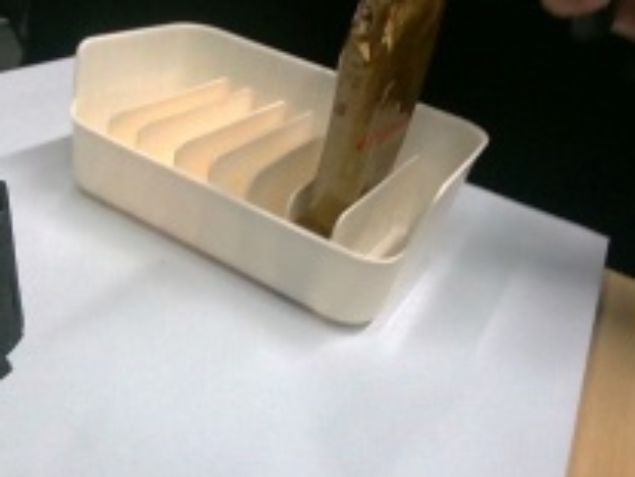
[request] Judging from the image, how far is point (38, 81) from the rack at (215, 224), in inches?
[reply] 11.6 in or so.
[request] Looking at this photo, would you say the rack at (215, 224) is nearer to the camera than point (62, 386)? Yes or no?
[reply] No
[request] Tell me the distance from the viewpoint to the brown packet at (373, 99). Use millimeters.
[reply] Depth: 326 mm.
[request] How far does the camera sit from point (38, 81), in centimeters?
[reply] I'd estimate 55.0 cm.
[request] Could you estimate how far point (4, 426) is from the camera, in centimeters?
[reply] About 25.2 cm.
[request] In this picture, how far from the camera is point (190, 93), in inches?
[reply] Depth: 16.8 in.
